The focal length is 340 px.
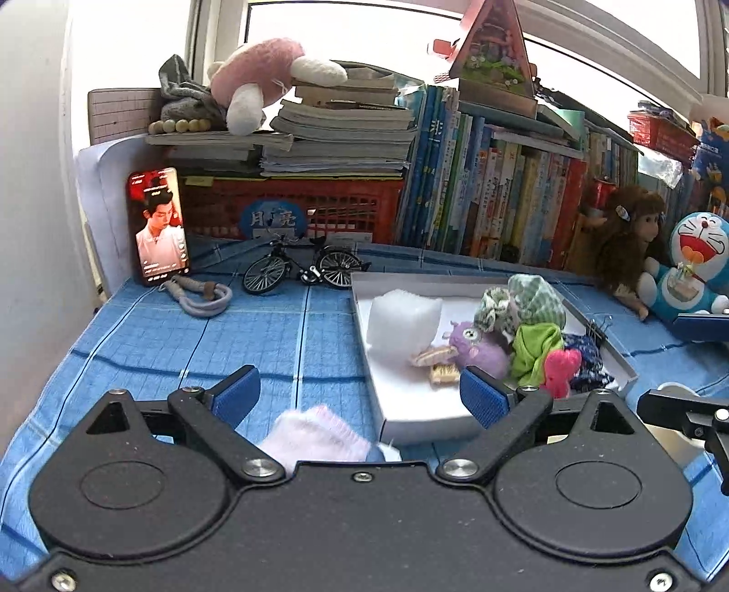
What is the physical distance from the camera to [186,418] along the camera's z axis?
0.076m

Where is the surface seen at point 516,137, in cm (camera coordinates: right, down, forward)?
(26.8, -26.2, 50.8)

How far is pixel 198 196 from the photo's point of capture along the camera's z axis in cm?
47.1

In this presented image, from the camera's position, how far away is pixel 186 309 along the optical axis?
360 mm

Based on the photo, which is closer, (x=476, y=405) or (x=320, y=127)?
(x=476, y=405)

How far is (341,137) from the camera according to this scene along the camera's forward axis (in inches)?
17.40

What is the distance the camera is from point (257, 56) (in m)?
0.380

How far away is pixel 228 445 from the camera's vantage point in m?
0.066

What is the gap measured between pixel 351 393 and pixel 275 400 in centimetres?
6.7

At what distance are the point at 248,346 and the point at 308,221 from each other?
0.799 feet

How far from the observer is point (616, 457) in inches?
2.01

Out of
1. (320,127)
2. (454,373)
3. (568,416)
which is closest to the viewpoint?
(568,416)

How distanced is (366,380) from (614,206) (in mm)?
582

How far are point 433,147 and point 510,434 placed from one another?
1.611 ft

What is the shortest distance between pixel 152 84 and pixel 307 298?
0.442 metres

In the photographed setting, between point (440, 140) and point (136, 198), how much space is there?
0.456 meters

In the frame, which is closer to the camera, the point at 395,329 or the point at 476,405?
the point at 476,405

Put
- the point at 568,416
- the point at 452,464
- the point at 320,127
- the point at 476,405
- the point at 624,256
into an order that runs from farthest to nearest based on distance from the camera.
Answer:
the point at 624,256, the point at 320,127, the point at 476,405, the point at 568,416, the point at 452,464

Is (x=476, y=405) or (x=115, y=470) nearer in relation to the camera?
(x=115, y=470)

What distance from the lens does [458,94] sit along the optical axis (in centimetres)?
45.3

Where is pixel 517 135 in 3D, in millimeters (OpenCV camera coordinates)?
(270, -267, 506)

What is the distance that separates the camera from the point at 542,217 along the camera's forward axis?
1.945 feet

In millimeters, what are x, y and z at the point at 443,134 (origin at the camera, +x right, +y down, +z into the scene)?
(124, -236, 477)
